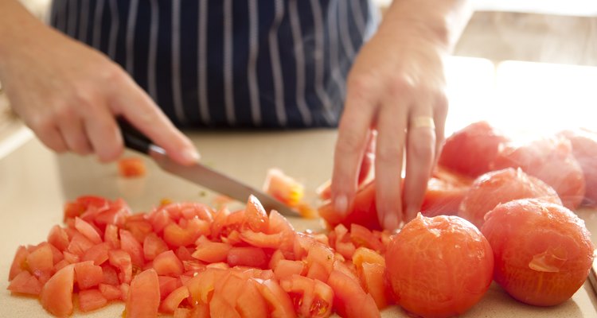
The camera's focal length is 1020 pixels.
How far does the knife lie from the point of view of this shot?
Answer:
About 83.6 cm.
I'd like the distance from the camera to the red tomato located at column 501, row 192.
Answer:
About 69.4 cm.
Find the depth of the spot at column 329, row 44.
Answer:
About 103.6 cm.
Give me the depth of the spot at column 412, row 67.
Answer:
About 77.4 cm.
What's the as-the-crow-flies distance from the knife located at column 199, row 172 to the red tomato located at column 501, row 192?
Answer:
About 26.2 cm.
I want to know how far the spot at column 211, row 233 is from the camera.
Answer:
About 72.5 cm.
For this image, determine the depth of the spot at column 122, row 87.
Answer:
About 81.8 cm.
Please give distance of the spot at column 211, row 233 from the spot at column 329, row 44.
Answer:
About 36.6 cm.
